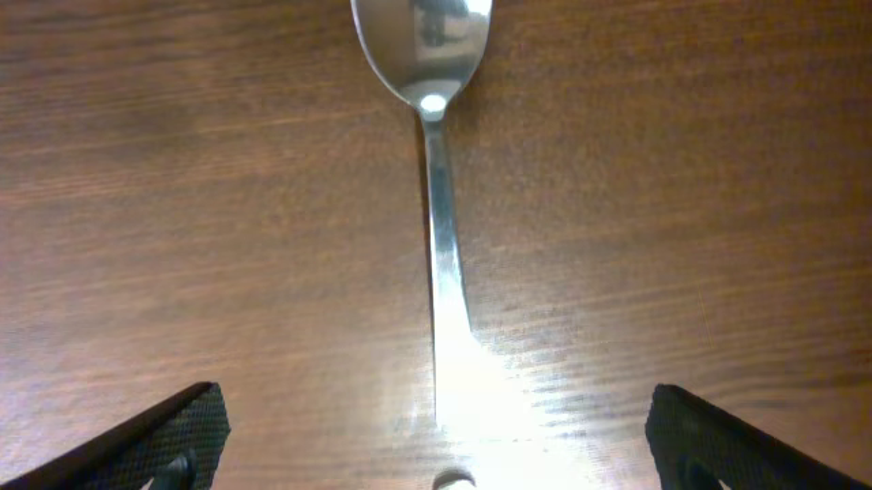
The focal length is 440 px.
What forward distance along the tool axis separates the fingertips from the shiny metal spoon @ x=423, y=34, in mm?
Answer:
about 71 mm
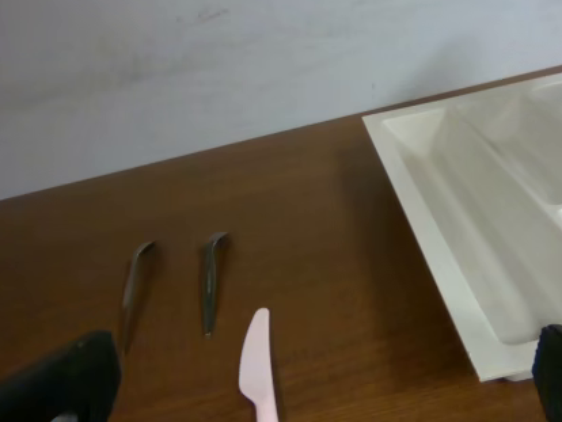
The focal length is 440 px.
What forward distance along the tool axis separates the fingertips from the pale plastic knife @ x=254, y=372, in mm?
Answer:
about 139 mm
